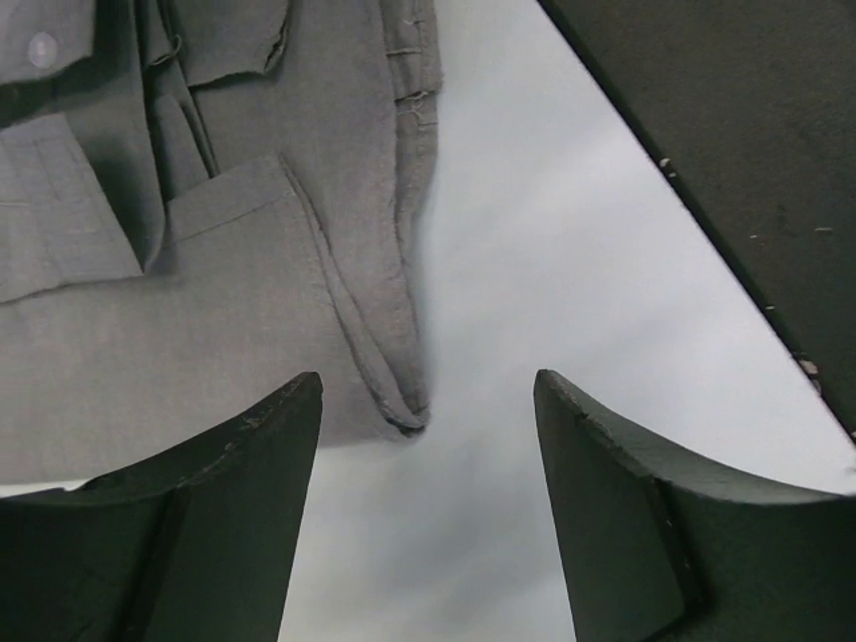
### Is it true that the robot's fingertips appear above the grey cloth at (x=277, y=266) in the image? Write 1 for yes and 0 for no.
0

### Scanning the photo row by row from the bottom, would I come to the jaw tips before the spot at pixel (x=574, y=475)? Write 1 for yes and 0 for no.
0

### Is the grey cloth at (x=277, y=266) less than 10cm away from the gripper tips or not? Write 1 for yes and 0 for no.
1

